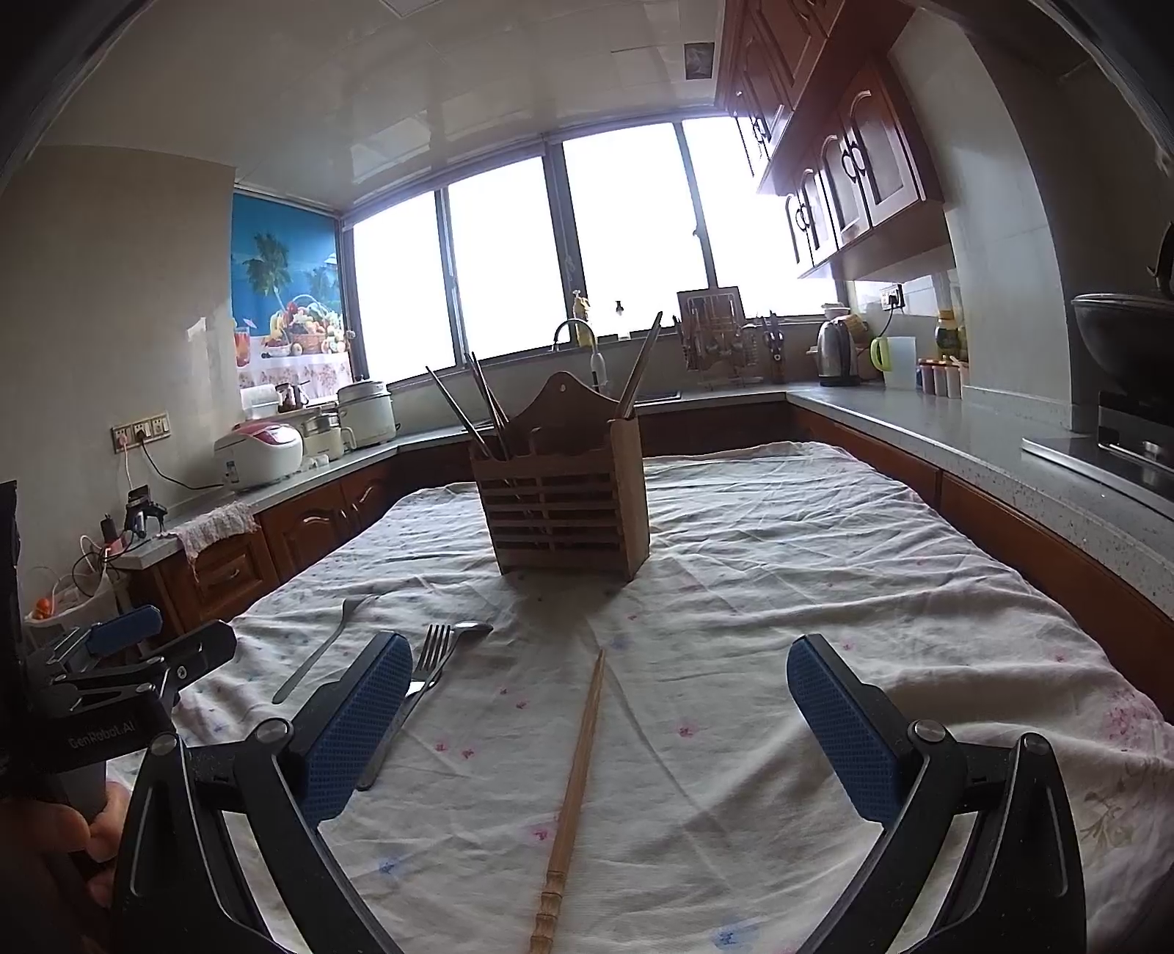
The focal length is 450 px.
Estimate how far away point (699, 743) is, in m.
0.199
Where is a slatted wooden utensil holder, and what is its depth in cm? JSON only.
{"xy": [569, 501], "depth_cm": 39.5}
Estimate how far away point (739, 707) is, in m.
0.218
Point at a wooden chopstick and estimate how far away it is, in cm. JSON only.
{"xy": [569, 820], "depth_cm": 16.4}
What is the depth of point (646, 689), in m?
0.248
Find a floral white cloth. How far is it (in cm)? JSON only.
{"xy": [723, 836], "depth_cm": 14.2}
